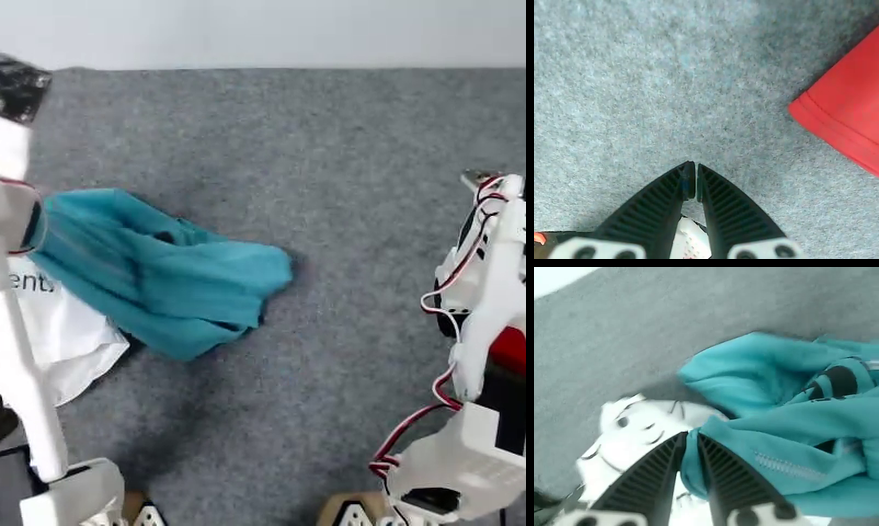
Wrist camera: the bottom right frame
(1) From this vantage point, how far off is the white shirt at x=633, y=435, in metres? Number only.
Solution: 0.210
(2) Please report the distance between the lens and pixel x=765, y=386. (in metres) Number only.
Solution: 0.269
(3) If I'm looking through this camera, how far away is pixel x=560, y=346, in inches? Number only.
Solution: 15.0
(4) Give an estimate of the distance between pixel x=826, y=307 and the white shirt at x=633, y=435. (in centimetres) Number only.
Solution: 24.3
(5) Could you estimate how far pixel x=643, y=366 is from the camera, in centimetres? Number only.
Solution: 33.1
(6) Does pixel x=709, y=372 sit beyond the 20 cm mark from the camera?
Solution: yes
